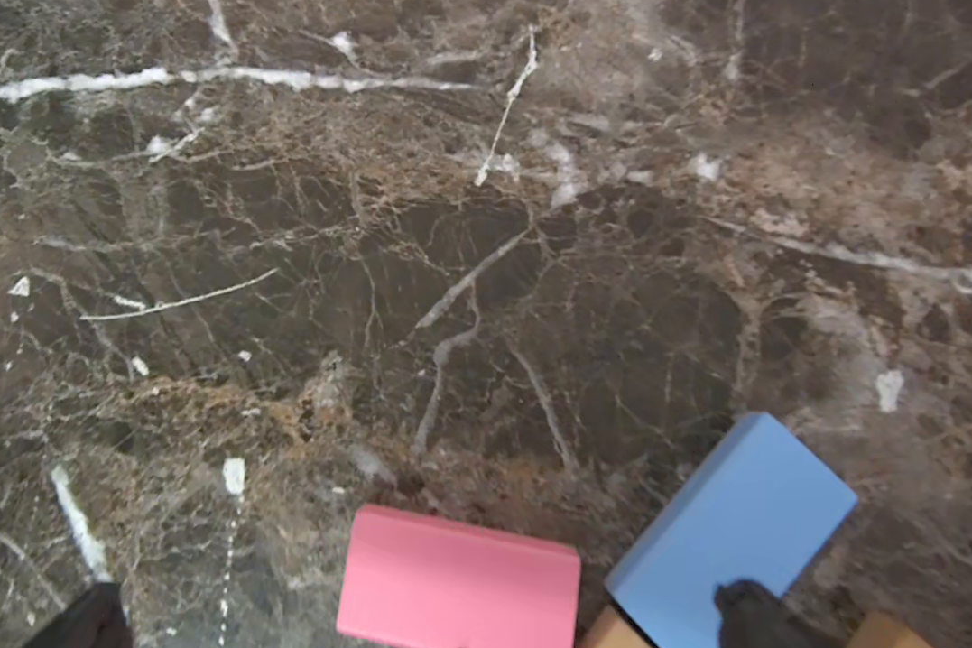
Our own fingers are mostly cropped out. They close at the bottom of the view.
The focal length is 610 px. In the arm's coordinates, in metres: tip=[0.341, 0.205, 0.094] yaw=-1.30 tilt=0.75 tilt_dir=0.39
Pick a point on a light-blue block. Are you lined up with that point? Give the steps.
Light-blue block: at (733, 515)
Where the gripper would land if it went straight down: (450, 553)
Gap right in the image ≈ 0.072 m
Gap up in the image ≈ 0.009 m
Image right, in the arm's axes = (cos(yaw), sin(yaw)) = (cos(-1.30), sin(-1.30)) = (0.267, -0.964)
Image up, in the arm's axes = (-sin(yaw), cos(yaw)) = (0.964, 0.267)
Move = gap right × image right + gap up × image up = 0.072 × (0.267, -0.964) + 0.009 × (0.964, 0.267) = (0.028, -0.067) m
Target = tip + move = (0.341, 0.205) + (0.028, -0.067) = (0.369, 0.138) m
Distance to move = √(0.028² + (-0.067)²) = 0.073 m
Lined up (within 0.02 m)? 0.073 ≥ 0.02, so no
